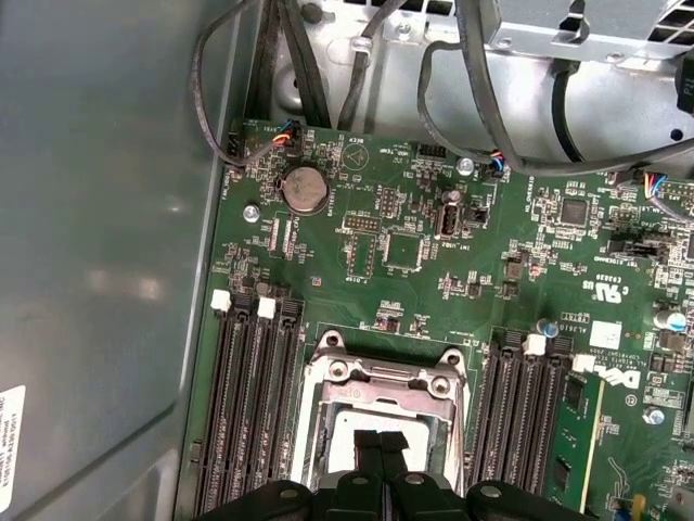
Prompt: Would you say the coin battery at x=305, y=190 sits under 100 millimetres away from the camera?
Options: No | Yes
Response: No

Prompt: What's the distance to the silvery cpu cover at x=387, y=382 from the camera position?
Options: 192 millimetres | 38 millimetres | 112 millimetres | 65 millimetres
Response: 192 millimetres

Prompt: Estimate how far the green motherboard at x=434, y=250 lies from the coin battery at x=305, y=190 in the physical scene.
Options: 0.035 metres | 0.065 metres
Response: 0.065 metres

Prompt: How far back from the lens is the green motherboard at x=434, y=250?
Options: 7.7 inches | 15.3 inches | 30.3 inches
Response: 7.7 inches

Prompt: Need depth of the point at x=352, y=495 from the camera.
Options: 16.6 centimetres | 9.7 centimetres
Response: 9.7 centimetres

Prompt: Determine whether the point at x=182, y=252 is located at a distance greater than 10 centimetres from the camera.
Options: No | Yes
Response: Yes

